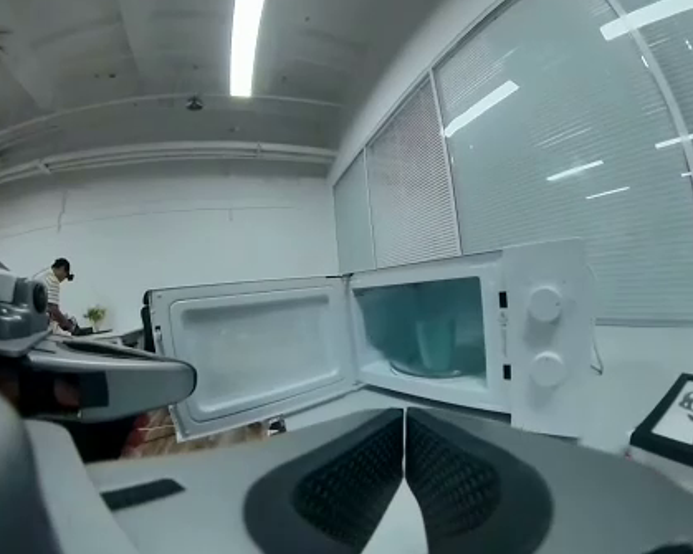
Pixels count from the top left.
[request] Between the spot at (301, 367) and the spot at (315, 353), what's the distance (inches)? Number only.
[reply] 1.5
[request] How far off is the pale teal cup @ (439, 334) from whoever took this picture (inches)? Number only.
[reply] 16.1
[request] Distance of the spot at (315, 353) from the lens (inches)? Number only.
[reply] 19.2
[request] Which is farther from the spot the photo was taken from, the spot at (497, 372) or the spot at (301, 367)?
[reply] spot at (301, 367)
[request] Which sits further from the lens, the spot at (277, 109) or the spot at (614, 260)?
[reply] spot at (277, 109)
[request] Say the depth of the spot at (286, 210). (Unit: inches) Number only.
[reply] 130.6
[request] From this vantage point, how far off is the spot at (338, 105) (inches)? Number only.
[reply] 103.1
[request] If I drew a straight line from the pale teal cup @ (439, 334) to the spot at (338, 105), how long would it be (inches)? Number only.
[reply] 120.1
